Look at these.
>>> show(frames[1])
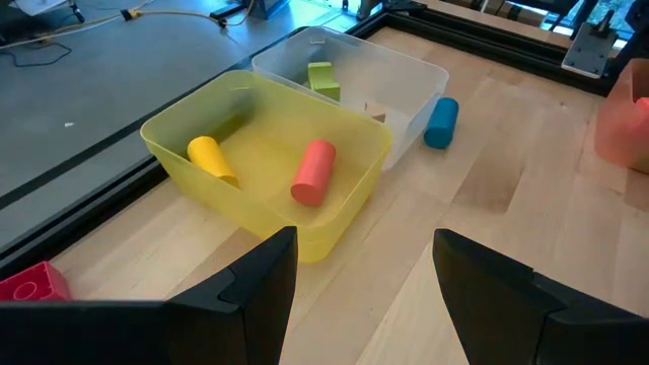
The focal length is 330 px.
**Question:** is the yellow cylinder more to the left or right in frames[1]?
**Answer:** left

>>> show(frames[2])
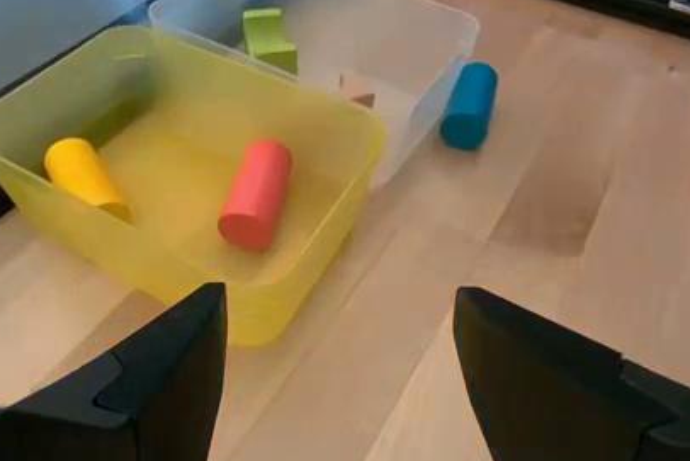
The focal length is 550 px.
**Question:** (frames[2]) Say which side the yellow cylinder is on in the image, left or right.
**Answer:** left

